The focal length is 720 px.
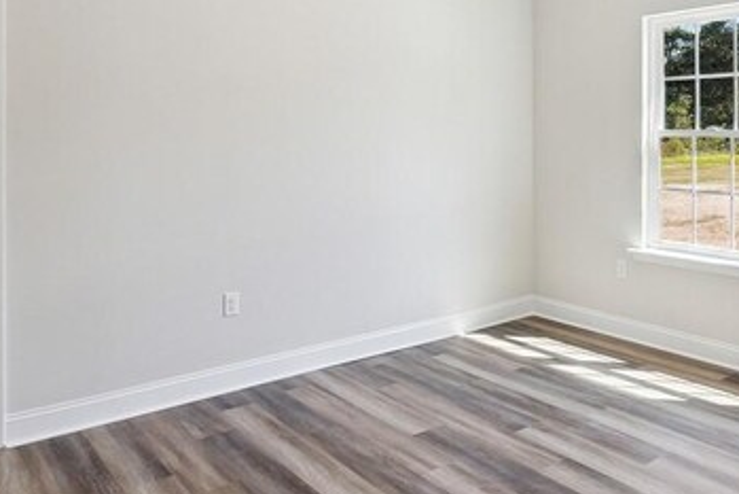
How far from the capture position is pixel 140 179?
3.82 m

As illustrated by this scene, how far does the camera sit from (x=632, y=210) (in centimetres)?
467

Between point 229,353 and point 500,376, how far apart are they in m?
1.55

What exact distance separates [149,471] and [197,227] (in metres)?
1.31

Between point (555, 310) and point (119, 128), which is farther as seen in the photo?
point (555, 310)

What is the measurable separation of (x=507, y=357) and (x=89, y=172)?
102 inches

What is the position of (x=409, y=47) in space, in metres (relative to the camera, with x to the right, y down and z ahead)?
(0.27, -1.31, 4.67)

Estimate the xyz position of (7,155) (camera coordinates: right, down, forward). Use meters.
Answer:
(-1.61, -0.42, 3.48)

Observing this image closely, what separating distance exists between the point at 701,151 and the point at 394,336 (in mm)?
2305

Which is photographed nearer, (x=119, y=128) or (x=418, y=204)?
(x=119, y=128)

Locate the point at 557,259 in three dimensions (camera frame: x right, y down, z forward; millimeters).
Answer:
(1425, 95, 5278)

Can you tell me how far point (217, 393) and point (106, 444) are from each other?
70 cm

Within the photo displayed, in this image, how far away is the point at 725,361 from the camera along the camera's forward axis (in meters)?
4.14

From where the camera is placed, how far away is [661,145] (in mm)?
4533

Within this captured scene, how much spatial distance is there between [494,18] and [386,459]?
3.28 metres

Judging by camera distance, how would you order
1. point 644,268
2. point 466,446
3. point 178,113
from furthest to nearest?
point 644,268 → point 178,113 → point 466,446

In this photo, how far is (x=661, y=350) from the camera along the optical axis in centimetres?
449

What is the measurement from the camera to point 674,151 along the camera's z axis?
446 cm

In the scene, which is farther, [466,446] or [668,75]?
[668,75]

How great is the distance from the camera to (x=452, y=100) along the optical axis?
4.90m

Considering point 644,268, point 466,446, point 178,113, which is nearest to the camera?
point 466,446

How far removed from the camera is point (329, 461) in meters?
3.24

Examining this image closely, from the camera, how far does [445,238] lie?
4.99 m
